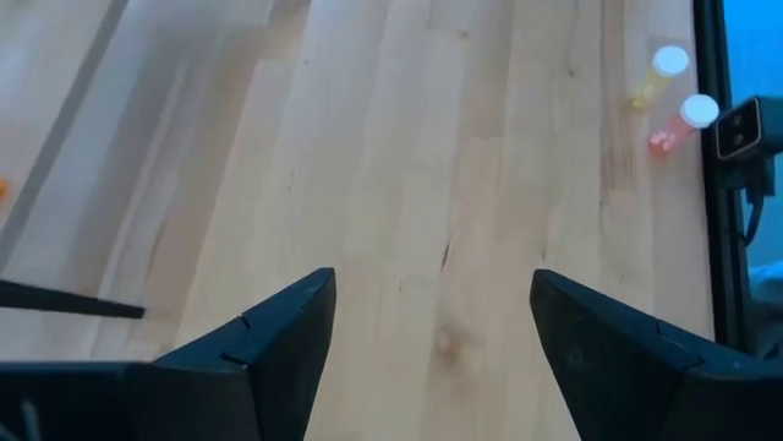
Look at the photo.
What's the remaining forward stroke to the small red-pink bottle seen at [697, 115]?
About 244 millimetres along the axis.
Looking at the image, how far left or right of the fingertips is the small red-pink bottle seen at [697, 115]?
Around 243 millimetres right.
